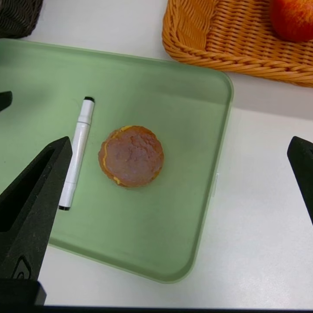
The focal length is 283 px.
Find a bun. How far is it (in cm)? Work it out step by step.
Location: (131, 155)
Edge pixels: (112, 180), (153, 132)
Apparent size = √((153 - 112)² + (180 - 132)²) = 63 px
True size ≈ 7.3 cm
Distance = focal length × true size / apparent size = 283 × 7.3 / 63 = 32.8 cm
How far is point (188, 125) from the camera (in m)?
0.36
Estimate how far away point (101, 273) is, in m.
0.35
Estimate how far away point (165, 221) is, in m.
0.35
